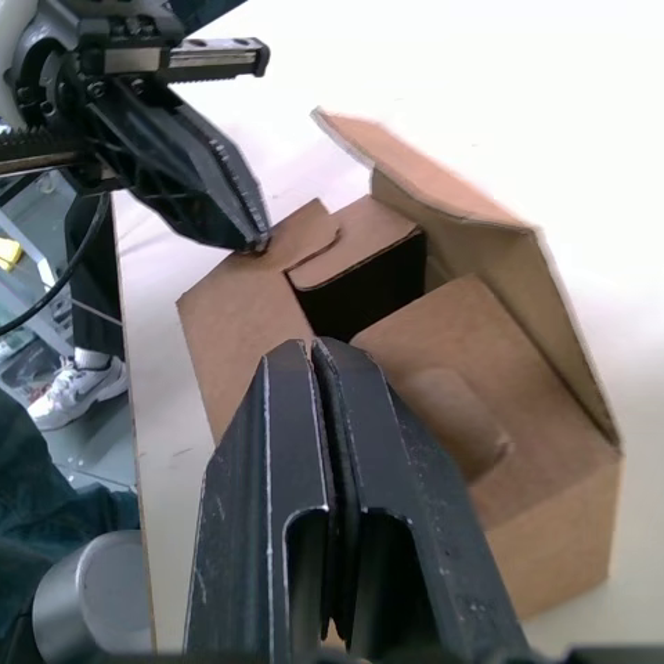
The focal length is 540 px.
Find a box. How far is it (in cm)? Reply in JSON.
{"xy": [425, 275], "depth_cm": 14.4}
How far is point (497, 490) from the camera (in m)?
0.087
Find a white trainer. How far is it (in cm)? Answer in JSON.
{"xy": [76, 388], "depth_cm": 128.6}
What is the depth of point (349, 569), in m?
0.061
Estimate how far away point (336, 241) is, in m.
0.142
